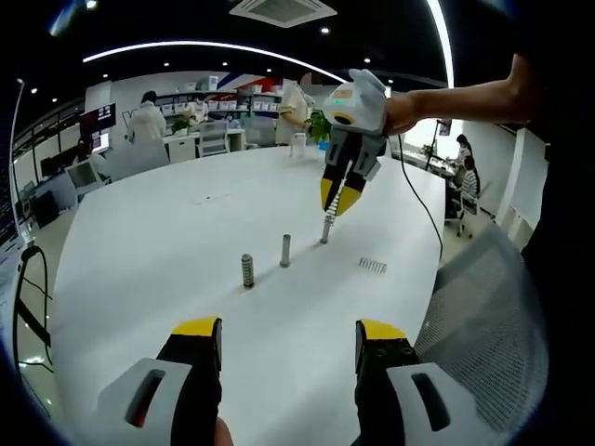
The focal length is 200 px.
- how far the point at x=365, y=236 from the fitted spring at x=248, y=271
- 28.6 cm
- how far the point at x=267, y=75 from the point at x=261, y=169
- 651.0 cm
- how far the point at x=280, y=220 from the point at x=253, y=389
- 35.9 cm
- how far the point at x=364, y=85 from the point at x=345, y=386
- 34.1 cm
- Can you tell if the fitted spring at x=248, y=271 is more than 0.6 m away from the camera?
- Nope
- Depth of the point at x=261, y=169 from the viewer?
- 81.7 cm
